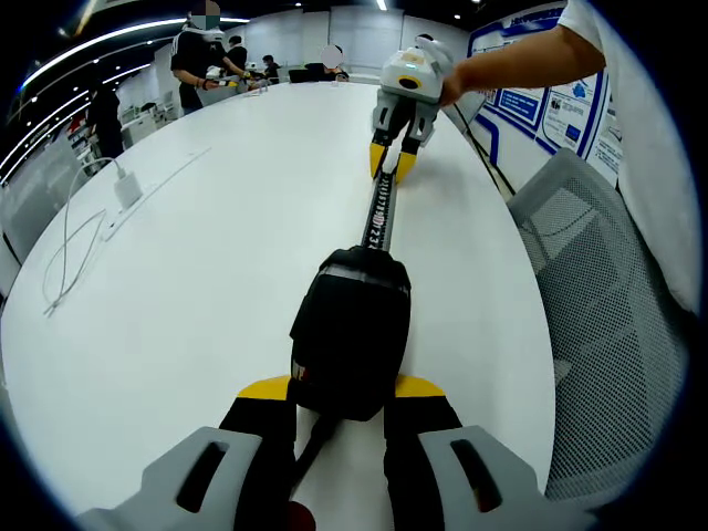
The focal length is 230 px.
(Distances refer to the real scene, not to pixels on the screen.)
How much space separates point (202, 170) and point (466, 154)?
21.45 inches

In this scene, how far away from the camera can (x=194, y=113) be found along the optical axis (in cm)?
76.1

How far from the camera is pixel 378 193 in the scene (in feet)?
0.872

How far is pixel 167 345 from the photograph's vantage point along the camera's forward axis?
0.465ft

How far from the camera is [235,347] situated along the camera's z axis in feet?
0.495

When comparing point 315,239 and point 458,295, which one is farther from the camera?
point 315,239

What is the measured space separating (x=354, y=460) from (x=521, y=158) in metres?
2.781

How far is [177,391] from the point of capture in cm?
12.1

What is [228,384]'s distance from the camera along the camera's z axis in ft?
0.435

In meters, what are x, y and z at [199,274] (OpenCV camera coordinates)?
(-0.139, 0.005, 0.189)

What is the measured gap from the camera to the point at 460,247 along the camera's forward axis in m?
0.234

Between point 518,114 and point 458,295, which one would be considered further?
point 518,114

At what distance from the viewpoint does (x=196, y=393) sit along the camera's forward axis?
12.3cm

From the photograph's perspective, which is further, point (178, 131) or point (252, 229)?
point (178, 131)

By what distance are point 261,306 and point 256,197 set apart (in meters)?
0.160

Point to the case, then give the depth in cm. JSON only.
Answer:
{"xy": [352, 333], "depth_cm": 8.2}

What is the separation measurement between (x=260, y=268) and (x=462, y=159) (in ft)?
1.473

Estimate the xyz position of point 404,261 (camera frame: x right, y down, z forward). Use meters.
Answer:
(0.053, -0.007, 0.214)
